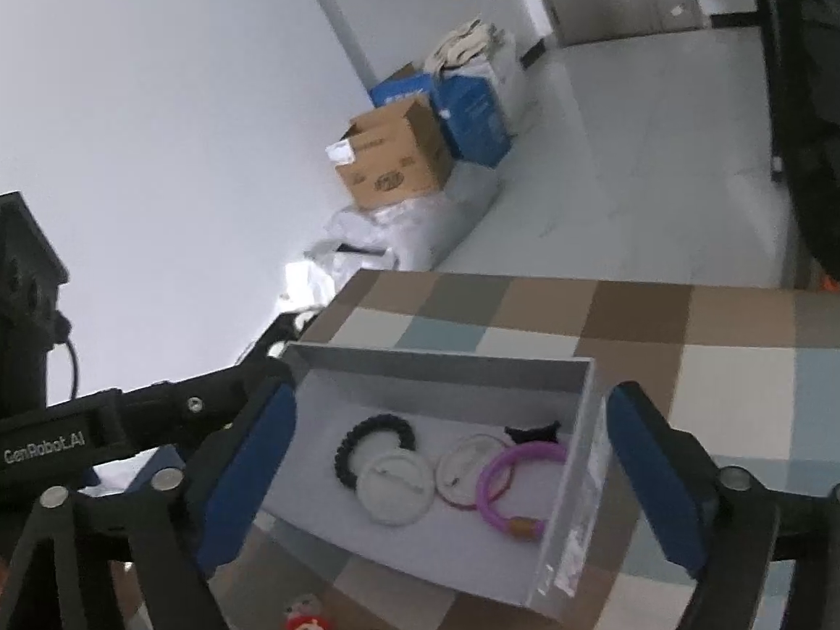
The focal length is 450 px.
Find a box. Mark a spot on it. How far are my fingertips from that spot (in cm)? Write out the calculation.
Where the fingertips would meet: at (457, 386), depth ≈ 12.9 cm
Box: at (390, 156), depth ≈ 112.1 cm
Forward = object depth - fingertip depth = 112.1 - 12.9 = 99.2 cm
Right of the fingertips ≈ -16.3 cm
Down from the fingertips ≈ -31.0 cm
Total distance = sqrt(forward^2 + right^2 + down^2) = sqrt(99.2^2 + (-16.3)^2 + (-31.0)^2) = 105.2 cm
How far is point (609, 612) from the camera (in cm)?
13.1
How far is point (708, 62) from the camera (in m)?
1.497
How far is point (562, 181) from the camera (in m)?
1.228
